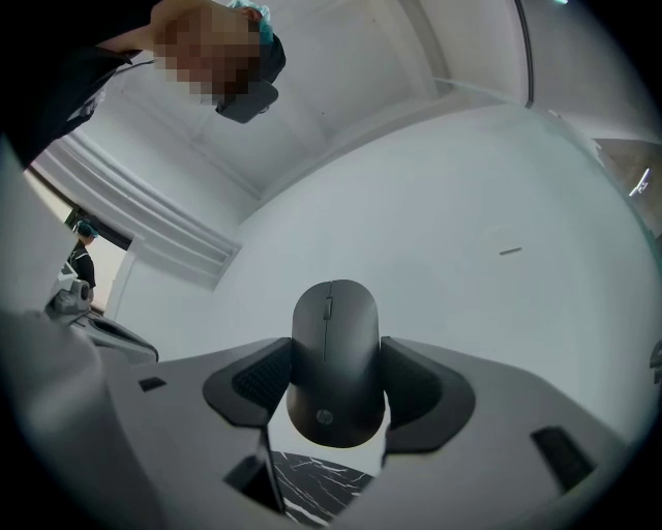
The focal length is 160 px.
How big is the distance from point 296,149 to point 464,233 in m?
1.985

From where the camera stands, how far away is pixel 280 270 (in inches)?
35.19

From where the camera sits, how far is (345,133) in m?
1.489

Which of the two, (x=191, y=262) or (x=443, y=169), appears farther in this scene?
(x=191, y=262)

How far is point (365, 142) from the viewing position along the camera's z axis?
50.59 inches

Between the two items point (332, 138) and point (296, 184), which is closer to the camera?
point (296, 184)

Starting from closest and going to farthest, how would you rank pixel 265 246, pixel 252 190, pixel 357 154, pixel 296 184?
pixel 357 154 < pixel 265 246 < pixel 296 184 < pixel 252 190

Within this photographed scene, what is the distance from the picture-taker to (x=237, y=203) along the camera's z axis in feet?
5.826

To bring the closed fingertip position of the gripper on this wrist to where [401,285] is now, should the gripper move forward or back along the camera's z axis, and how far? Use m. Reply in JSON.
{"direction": "forward", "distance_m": 0.394}

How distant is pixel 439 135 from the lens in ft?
2.095

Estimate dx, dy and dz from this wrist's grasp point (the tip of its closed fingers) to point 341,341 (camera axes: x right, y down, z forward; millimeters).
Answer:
(12, -8, -22)

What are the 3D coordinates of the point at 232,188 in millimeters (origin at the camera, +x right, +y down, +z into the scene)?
(-1343, -987, 1734)

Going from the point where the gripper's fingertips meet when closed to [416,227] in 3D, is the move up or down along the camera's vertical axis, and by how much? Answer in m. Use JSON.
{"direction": "up", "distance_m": 0.191}

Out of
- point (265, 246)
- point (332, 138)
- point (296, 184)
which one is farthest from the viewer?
point (332, 138)

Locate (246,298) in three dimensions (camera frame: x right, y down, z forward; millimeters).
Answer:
(-609, 245, 994)

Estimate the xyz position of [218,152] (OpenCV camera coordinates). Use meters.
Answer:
(-1.492, -1.438, 1.494)

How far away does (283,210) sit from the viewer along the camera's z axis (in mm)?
1195

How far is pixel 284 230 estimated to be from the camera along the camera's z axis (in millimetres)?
1053

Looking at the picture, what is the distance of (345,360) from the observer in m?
0.080

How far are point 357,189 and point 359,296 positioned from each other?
2.726ft

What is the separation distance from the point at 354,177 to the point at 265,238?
80.7 cm

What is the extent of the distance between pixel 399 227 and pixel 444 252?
197 millimetres

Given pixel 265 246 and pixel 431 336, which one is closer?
pixel 431 336

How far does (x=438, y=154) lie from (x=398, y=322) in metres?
0.809

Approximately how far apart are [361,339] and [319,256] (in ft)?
2.268

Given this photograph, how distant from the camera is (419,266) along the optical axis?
490mm

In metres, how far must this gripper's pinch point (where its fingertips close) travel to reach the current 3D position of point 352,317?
0.031
